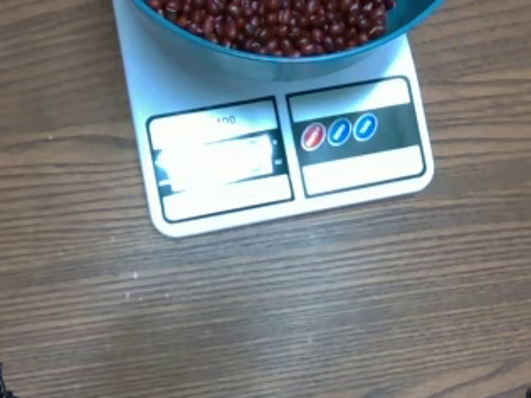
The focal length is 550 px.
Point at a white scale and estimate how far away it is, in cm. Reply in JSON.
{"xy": [262, 151], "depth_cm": 28.6}
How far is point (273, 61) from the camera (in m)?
0.205
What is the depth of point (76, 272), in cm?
28.5
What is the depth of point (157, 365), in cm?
28.1
